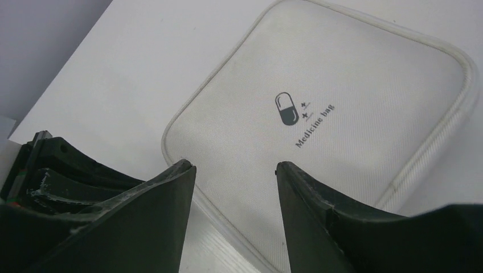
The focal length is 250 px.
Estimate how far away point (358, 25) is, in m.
0.243
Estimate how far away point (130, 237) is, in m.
0.064
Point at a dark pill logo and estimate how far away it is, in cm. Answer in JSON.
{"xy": [286, 107], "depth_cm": 24.3}
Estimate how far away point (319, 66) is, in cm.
24.3
